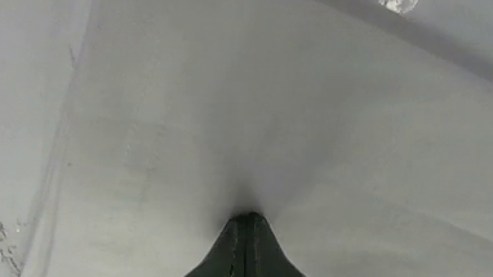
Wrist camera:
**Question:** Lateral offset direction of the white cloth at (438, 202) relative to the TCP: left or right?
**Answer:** Right

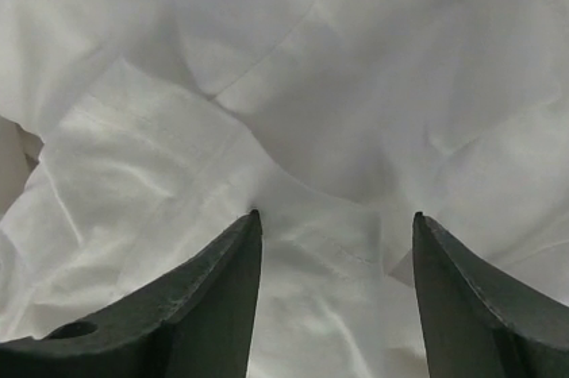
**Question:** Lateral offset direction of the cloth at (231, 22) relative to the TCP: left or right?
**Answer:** Left

